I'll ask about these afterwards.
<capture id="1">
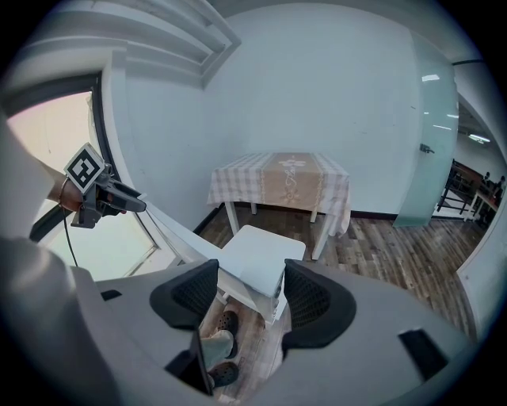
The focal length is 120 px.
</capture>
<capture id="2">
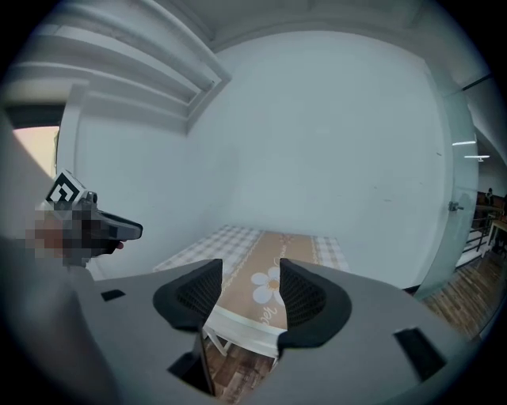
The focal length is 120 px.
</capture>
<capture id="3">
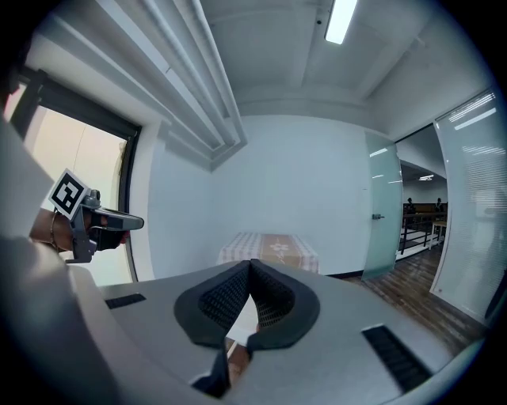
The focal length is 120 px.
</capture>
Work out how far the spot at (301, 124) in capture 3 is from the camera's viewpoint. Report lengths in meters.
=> The estimated depth of the spot at (301, 124) in capture 3 from the camera is 1.511 meters.
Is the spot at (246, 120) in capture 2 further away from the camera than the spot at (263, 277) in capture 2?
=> yes
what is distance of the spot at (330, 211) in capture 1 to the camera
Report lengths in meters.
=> From the lens, the spot at (330, 211) in capture 1 is about 0.599 meters away.
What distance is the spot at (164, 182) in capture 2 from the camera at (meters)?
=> The scene depth at the spot at (164, 182) in capture 2 is 0.861 meters.
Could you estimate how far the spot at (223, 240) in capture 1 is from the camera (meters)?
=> Relative to the camera, the spot at (223, 240) in capture 1 sits at a depth of 1.173 meters.
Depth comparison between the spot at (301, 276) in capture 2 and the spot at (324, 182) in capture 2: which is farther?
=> Between the spot at (301, 276) in capture 2 and the spot at (324, 182) in capture 2, the object deeper in the scene is the spot at (324, 182) in capture 2.
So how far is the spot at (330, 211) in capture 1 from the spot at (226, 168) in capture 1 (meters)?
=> Taking depth into account, the spot at (330, 211) in capture 1 and the spot at (226, 168) in capture 1 are 0.654 meters apart.
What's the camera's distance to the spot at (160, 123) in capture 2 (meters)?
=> From where the picture was taken, the spot at (160, 123) in capture 2 is about 0.753 meters away.
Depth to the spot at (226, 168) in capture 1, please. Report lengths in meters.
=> The z-distance from the camera to the spot at (226, 168) in capture 1 is 0.713 meters.
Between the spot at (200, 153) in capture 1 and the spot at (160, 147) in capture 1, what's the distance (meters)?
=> A string stretched from the spot at (200, 153) in capture 1 to the spot at (160, 147) in capture 1 would measure 0.458 meters.
